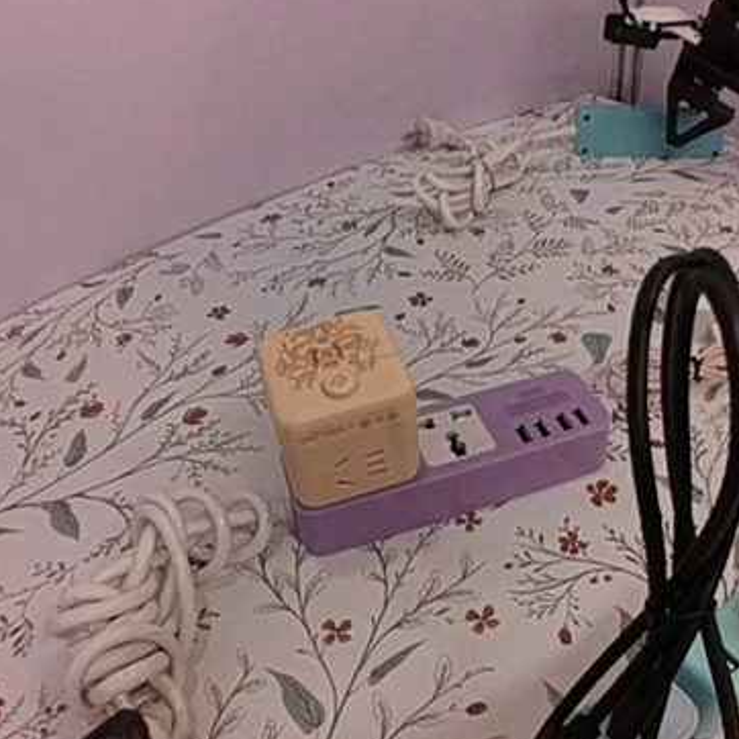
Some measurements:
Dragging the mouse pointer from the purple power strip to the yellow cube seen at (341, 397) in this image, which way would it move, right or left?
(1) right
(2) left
2
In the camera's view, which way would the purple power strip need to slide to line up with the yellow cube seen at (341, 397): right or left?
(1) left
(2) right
1
